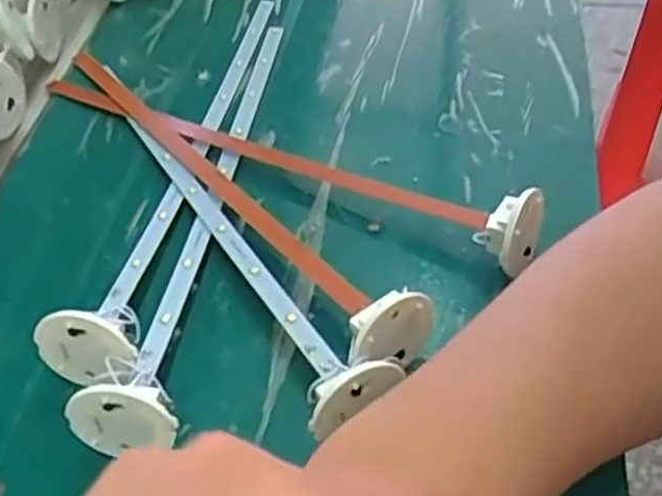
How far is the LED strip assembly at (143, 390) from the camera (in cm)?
39.0
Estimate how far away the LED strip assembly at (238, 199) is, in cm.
38.9
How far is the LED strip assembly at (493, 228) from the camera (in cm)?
40.3
